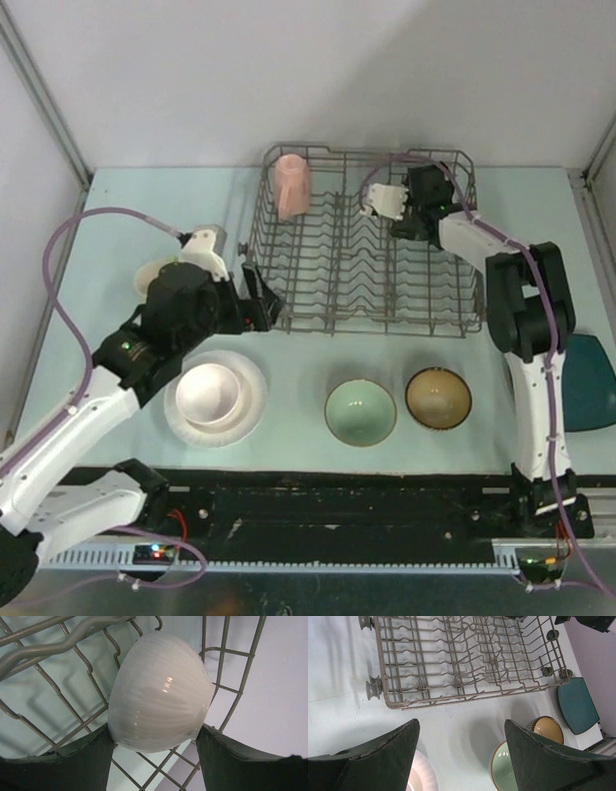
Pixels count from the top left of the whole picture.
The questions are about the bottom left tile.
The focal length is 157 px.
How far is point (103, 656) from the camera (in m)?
0.141
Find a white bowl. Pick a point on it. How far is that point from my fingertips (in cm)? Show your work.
Where the fingertips would meet: at (154, 722), depth ≈ 14.9 cm
White bowl: at (159, 692), depth ≈ 10.5 cm
Ahead = object depth - fingertip depth = 10.5 - 14.9 = -4.4 cm
Right of the fingertips ≈ 0.4 cm
Down from the fingertips ≈ -2.5 cm
Total distance = sqrt(ahead^2 + right^2 + down^2) = sqrt((-4.4)^2 + 0.4^2 + (-2.5)^2) = 5.1 cm
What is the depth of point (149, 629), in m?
0.168
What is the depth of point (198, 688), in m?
0.115
